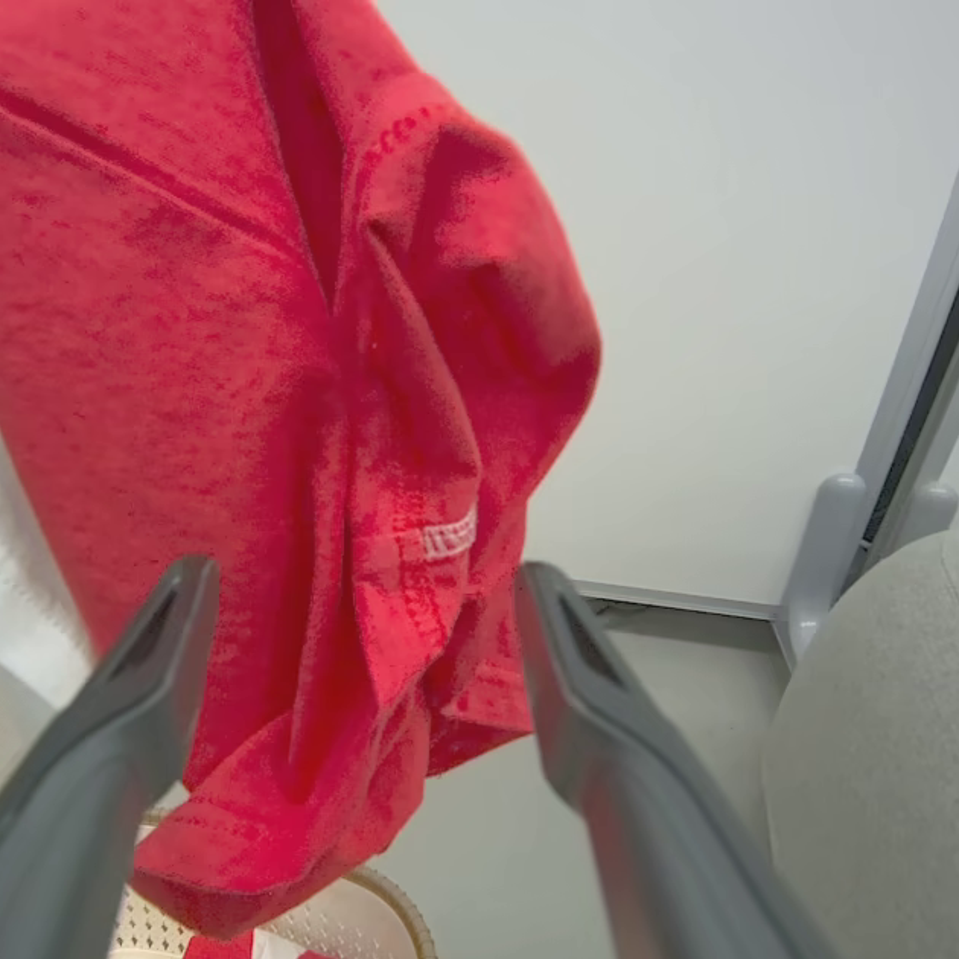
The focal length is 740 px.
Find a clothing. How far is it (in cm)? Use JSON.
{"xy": [265, 291], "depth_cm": 12.3}
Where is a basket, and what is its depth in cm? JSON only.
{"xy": [360, 926], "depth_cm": 45.9}
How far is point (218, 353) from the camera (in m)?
0.12
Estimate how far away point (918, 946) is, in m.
0.30
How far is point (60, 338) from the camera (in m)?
0.12
